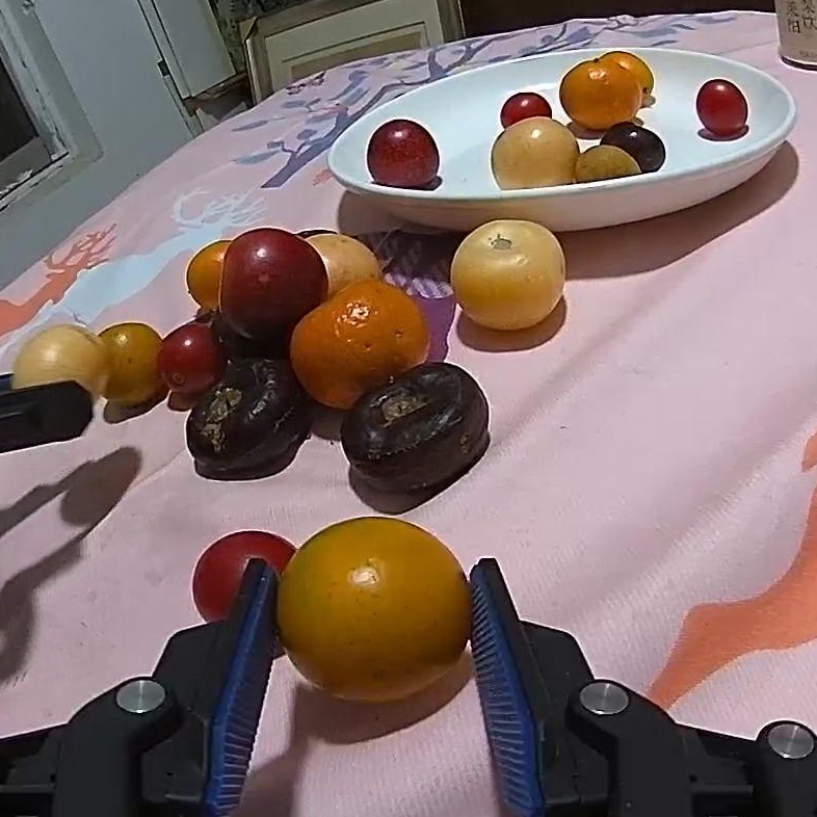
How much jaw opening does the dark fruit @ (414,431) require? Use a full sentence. The span of the dark fruit @ (414,431) from edge to edge is 42 millimeters.
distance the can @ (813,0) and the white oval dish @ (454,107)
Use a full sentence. The real-world distance between the can @ (813,0) and the white oval dish @ (454,107) is approximately 301 millimeters.
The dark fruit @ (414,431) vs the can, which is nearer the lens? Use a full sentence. Of the dark fruit @ (414,431) and the can, the camera is closer to the dark fruit.
